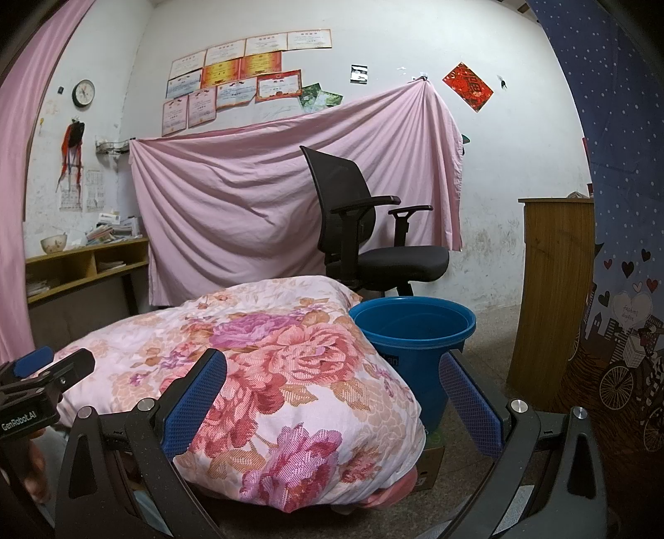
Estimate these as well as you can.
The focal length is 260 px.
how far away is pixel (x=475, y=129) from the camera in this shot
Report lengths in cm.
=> 126 cm.
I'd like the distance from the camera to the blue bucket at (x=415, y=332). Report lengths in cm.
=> 61 cm.
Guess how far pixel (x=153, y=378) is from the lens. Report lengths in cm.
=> 23 cm.
